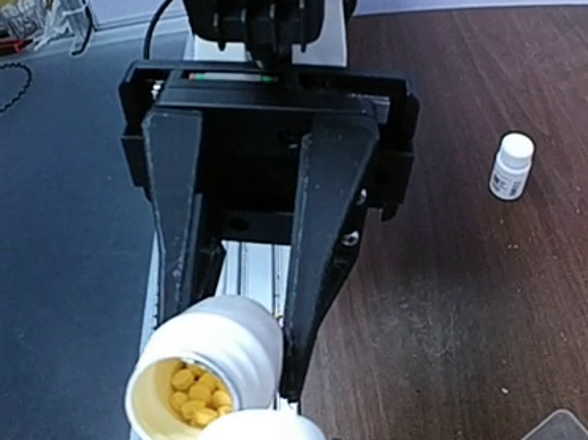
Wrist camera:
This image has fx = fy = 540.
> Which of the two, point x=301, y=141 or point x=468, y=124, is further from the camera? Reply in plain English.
Of the pair point x=301, y=141 and point x=468, y=124, the one farther out is point x=468, y=124.
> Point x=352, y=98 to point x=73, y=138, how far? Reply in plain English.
As the crow flies, point x=352, y=98 to point x=73, y=138 is 50.8 cm.
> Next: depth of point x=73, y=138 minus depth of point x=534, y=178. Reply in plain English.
Point x=73, y=138 is more remote from the camera than point x=534, y=178 by 9.4 cm.
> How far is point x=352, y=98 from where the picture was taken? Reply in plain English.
The z-distance from the camera to point x=352, y=98 is 16.1 cm.
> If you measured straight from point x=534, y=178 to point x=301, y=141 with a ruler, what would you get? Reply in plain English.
The estimated distance from point x=301, y=141 to point x=534, y=178 is 41.1 cm.
